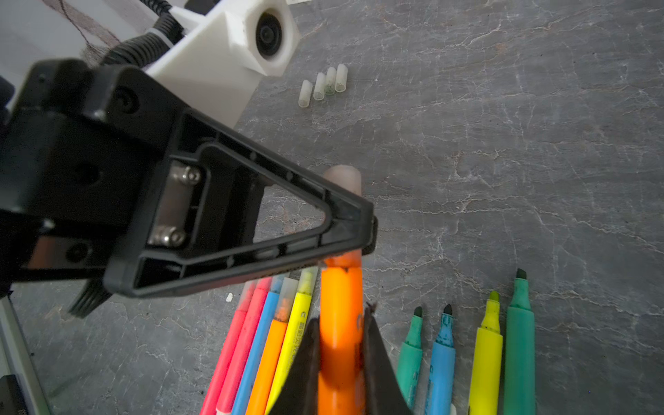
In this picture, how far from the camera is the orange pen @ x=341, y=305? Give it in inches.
3.0 in
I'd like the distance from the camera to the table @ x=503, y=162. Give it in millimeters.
212 mm
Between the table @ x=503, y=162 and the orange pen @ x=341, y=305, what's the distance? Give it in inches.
8.2 in
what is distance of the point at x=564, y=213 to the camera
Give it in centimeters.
18.0 cm
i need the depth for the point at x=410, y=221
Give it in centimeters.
21.9 cm
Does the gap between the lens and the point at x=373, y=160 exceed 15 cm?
yes
